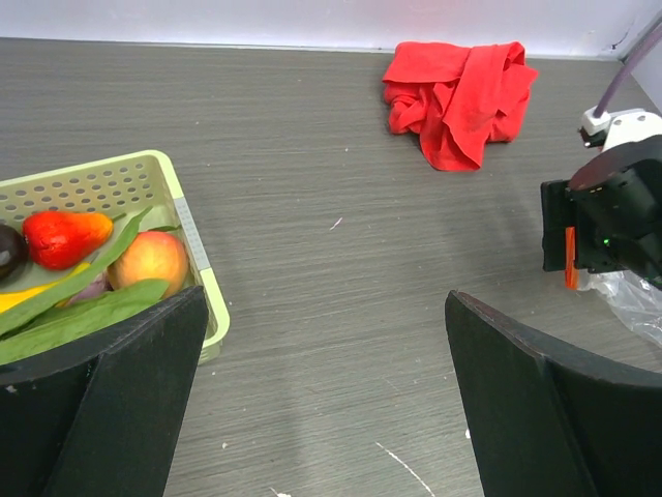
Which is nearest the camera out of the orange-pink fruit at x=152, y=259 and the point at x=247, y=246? orange-pink fruit at x=152, y=259
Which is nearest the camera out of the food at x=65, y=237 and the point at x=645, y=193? point at x=645, y=193
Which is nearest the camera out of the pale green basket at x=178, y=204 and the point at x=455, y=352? point at x=455, y=352
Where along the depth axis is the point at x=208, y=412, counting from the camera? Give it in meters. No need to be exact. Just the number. 0.37
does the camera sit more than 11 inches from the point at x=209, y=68 Yes
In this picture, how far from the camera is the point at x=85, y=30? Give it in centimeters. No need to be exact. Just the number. 57
